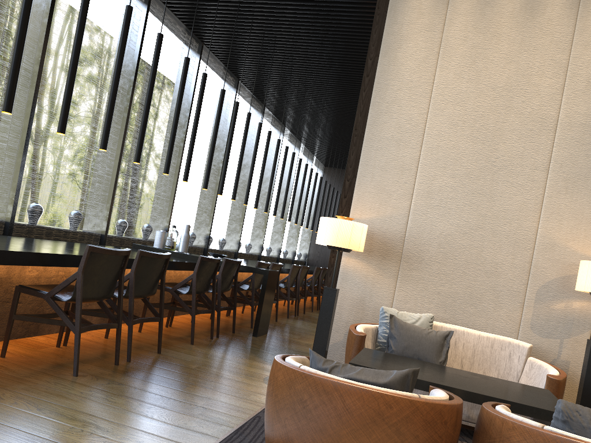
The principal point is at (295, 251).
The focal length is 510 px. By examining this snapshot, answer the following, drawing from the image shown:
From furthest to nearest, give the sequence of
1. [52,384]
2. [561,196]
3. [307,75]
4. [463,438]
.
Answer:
[307,75] > [561,196] > [463,438] > [52,384]

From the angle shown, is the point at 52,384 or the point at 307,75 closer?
the point at 52,384

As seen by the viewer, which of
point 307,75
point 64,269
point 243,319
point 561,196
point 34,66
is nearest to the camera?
point 561,196

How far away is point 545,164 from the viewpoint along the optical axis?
3.87 meters

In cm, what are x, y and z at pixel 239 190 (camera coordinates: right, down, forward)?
(-114, -127, 1049)

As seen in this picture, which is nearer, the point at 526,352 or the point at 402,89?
the point at 526,352

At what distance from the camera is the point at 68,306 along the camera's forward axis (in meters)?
3.78

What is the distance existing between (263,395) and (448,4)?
3386 mm

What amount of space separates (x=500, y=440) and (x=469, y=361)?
79.3 inches

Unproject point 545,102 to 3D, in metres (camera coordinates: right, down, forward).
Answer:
(1.91, -1.14, 3.89)

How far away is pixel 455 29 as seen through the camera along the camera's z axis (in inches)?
161

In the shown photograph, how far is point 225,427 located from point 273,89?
308 inches

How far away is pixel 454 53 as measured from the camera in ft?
13.4

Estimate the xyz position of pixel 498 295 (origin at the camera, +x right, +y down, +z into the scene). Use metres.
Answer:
(1.56, 0.34, 3.91)

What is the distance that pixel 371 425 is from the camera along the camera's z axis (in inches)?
68.9

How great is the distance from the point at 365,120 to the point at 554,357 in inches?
92.8

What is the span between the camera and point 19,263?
3264 mm

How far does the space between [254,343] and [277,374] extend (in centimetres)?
339

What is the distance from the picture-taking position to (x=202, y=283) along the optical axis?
16.2ft

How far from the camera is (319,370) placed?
1.93 metres

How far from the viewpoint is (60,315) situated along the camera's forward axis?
323 centimetres

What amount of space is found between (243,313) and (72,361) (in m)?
4.02

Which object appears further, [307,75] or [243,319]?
[307,75]
